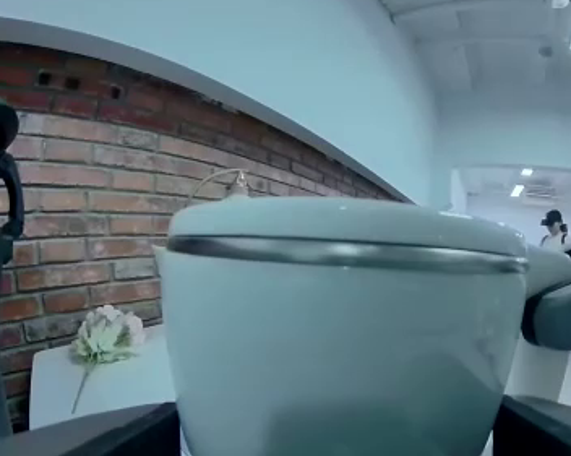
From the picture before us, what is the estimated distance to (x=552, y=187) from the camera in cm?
341.5

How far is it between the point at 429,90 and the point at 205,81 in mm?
2480

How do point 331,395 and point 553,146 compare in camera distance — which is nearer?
point 331,395

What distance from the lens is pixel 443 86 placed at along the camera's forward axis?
2407mm

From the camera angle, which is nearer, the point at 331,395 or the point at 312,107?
the point at 331,395

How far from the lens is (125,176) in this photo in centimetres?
61.6

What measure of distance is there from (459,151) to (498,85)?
95.6 cm

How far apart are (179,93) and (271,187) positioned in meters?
0.447

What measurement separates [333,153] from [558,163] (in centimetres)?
250.1

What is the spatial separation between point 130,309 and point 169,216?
0.268m

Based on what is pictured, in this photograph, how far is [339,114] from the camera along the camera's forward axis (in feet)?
3.520

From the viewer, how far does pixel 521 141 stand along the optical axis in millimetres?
1848

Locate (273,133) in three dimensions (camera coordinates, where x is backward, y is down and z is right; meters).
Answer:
(-0.971, -0.363, -0.053)

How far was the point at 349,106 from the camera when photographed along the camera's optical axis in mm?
1132

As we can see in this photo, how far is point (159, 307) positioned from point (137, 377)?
315 mm

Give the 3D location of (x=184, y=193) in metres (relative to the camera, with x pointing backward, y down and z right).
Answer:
(-0.734, -0.104, -0.295)

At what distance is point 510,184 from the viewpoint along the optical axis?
3.995 metres

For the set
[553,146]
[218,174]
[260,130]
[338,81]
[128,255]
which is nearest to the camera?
[128,255]

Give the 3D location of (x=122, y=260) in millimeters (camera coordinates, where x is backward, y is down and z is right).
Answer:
(-603, 65, -422)

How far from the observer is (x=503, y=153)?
1.974 metres

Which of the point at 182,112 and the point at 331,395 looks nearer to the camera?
the point at 331,395

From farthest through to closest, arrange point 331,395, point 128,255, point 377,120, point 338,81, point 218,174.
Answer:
1. point 377,120
2. point 338,81
3. point 218,174
4. point 128,255
5. point 331,395

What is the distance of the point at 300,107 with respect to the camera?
0.893 m
